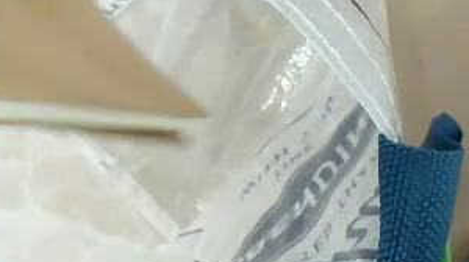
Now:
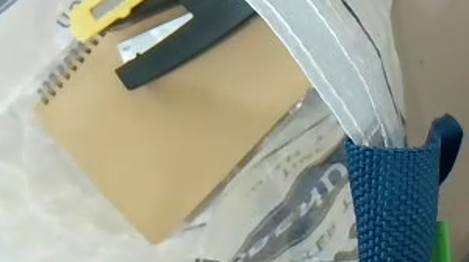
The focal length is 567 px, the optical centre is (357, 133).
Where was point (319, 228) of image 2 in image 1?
[316, 228]
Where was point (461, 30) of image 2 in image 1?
[462, 30]
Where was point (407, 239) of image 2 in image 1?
moved
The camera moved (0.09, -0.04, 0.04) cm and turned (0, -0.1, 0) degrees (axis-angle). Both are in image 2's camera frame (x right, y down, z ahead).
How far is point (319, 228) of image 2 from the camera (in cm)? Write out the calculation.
Same point in image 1: (316, 228)
Lens distortion: small
Corrected for the turn = (316, 228) rotated by (0, 0.1, 0) degrees = (317, 228)
Parallax in x = 317 - 319 = -2 px, too small to triangulate
Depth by eye ≈ 40.1 cm
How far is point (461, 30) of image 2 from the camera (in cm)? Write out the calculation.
Same point in image 1: (462, 30)
Lens distortion: small
Corrected for the turn = (462, 30) rotated by (0, 0.1, 0) degrees = (463, 30)
Parallax in x = 463 - 461 = 2 px, too small to triangulate
Depth by eye ≈ 37.4 cm
